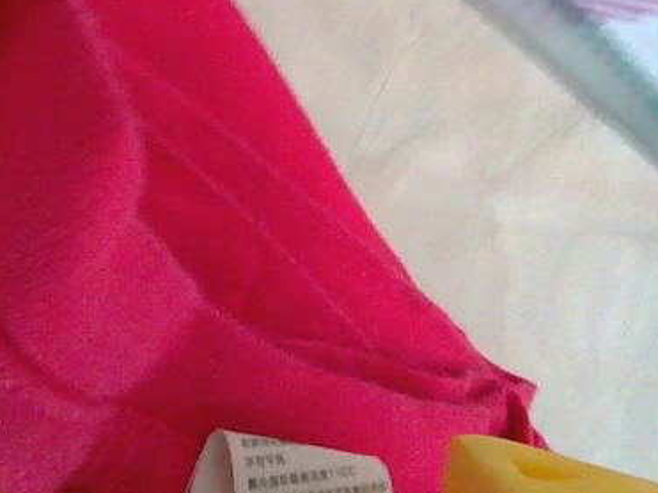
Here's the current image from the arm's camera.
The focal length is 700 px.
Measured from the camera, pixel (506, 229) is 9.1 inches away.
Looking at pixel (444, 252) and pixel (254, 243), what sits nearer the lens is pixel (254, 243).
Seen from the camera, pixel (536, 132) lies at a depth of 9.4 inches.
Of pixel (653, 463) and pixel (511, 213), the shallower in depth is pixel (511, 213).
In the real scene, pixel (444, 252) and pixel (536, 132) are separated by 2.5 inches, point to point.
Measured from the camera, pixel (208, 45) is 4.9 inches away.
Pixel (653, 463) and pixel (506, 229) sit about 7.9 inches from each other.
